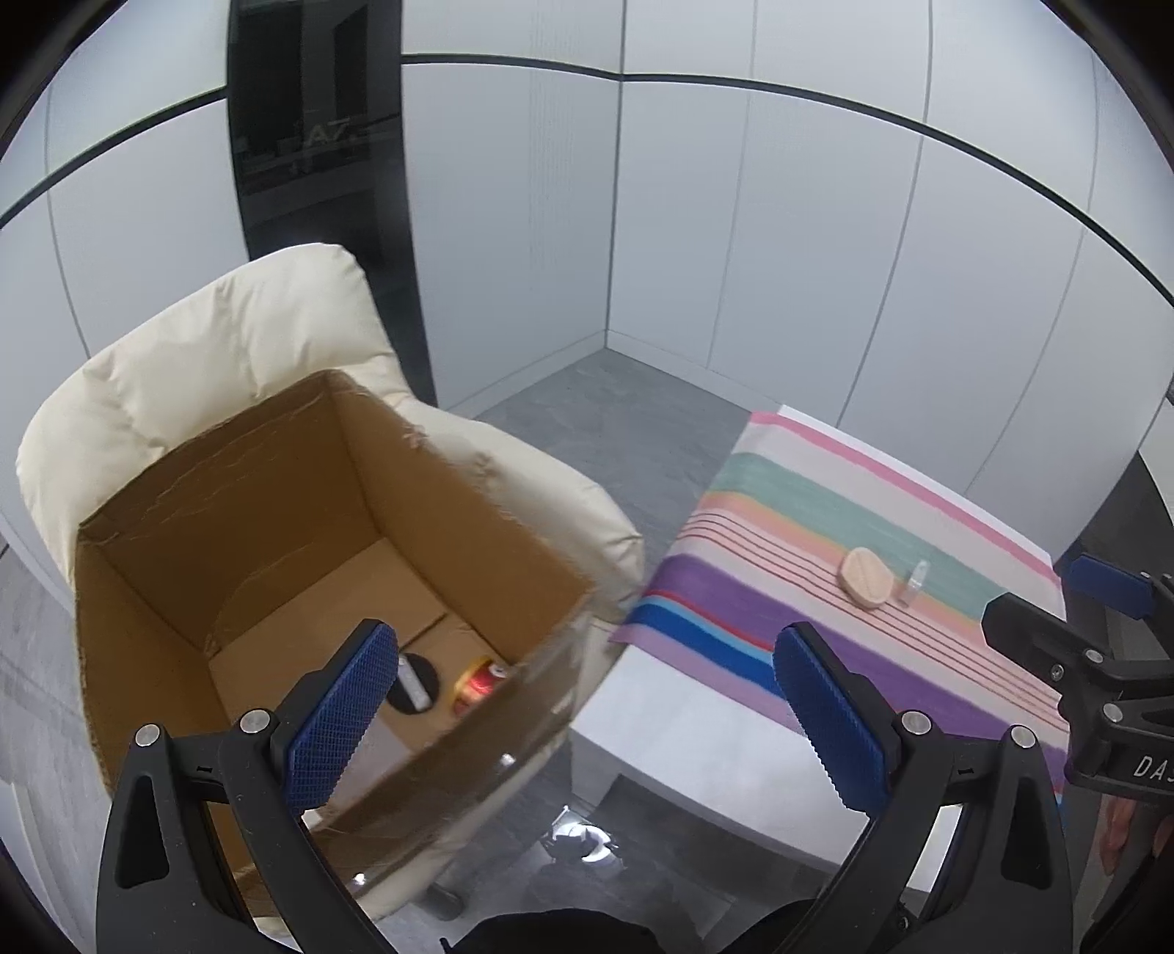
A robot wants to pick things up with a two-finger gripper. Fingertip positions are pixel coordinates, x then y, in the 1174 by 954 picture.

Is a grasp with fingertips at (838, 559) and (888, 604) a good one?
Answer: Yes

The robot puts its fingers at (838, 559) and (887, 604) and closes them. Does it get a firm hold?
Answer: Yes

